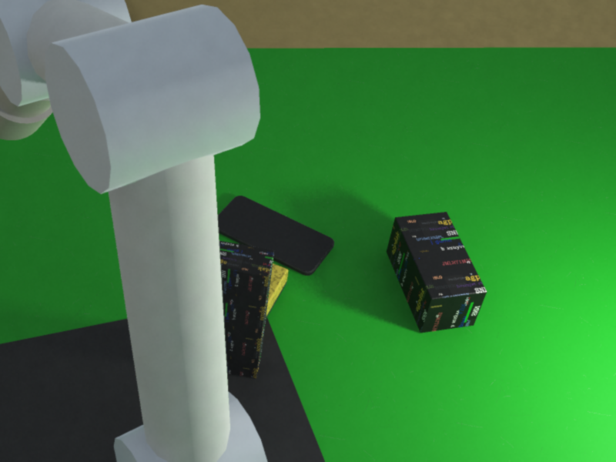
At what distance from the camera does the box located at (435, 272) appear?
108.8 cm
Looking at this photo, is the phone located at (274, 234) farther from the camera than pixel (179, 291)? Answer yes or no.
yes
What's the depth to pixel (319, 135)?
135.1 cm
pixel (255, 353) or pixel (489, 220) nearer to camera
pixel (255, 353)
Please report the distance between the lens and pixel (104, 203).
120.0 cm
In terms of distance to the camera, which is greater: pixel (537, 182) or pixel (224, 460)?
pixel (537, 182)
